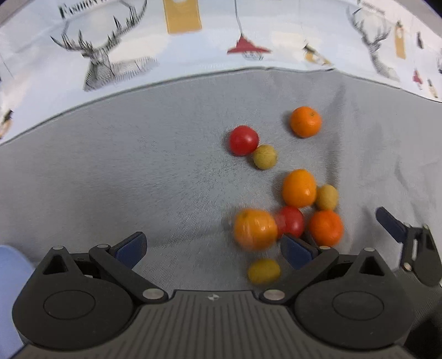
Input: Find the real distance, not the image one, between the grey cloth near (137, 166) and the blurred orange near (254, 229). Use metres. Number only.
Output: 0.132
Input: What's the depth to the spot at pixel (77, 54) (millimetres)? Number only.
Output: 256
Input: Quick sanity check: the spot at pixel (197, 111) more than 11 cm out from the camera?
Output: Yep.
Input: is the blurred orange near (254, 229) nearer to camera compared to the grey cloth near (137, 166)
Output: Yep.
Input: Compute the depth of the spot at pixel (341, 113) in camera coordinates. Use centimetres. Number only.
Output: 23.4
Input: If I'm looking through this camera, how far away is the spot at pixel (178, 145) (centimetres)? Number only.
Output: 21.4
